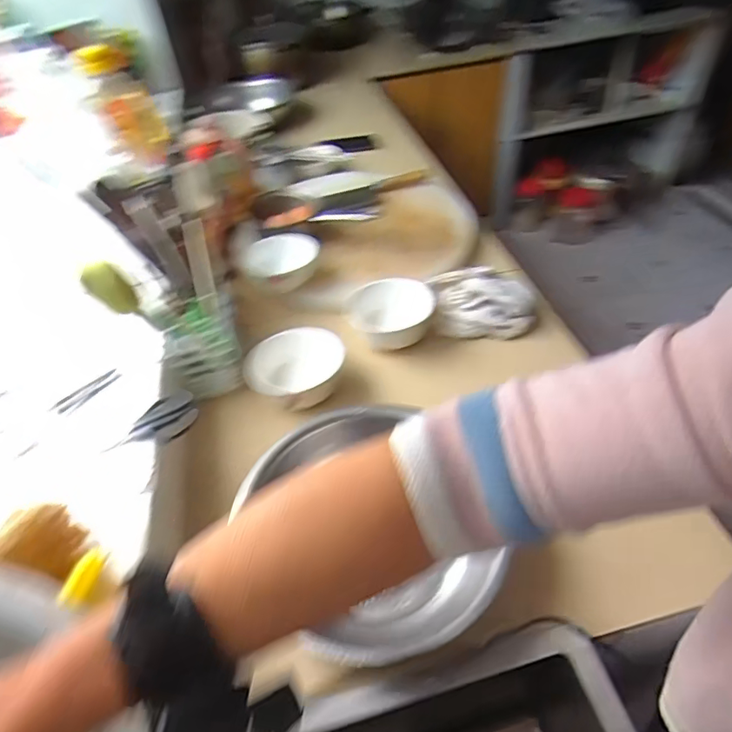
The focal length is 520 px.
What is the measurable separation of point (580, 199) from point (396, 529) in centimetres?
231.4

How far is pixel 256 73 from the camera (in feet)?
5.49

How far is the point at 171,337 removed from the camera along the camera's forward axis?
68.9cm

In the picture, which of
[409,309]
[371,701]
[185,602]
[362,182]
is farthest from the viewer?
[362,182]

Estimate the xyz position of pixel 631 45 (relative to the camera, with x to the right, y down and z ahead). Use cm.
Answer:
(110.5, -133.3, 216.1)

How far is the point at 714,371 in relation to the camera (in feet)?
0.62

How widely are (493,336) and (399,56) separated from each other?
1.78 meters

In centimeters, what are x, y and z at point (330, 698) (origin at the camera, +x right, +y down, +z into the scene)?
(-3.3, 30.8, 48.1)

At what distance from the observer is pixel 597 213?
7.350 ft

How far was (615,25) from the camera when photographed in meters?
2.17

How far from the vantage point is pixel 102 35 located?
55.80 inches

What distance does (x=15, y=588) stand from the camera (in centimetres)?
35.3

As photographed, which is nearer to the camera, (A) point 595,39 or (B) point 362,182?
(B) point 362,182

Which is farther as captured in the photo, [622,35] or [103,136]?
[622,35]

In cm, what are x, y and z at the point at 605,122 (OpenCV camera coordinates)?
(99.2, -101.0, 215.2)

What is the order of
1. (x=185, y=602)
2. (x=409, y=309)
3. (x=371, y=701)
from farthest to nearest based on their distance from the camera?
(x=409, y=309), (x=371, y=701), (x=185, y=602)

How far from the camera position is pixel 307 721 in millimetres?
472

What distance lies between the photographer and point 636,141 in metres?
2.23

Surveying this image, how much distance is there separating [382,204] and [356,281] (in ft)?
0.77

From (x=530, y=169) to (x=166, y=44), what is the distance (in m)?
1.41

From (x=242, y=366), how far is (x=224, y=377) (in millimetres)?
30

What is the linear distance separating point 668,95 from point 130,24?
206.1 cm

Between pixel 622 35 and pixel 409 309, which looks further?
pixel 622 35
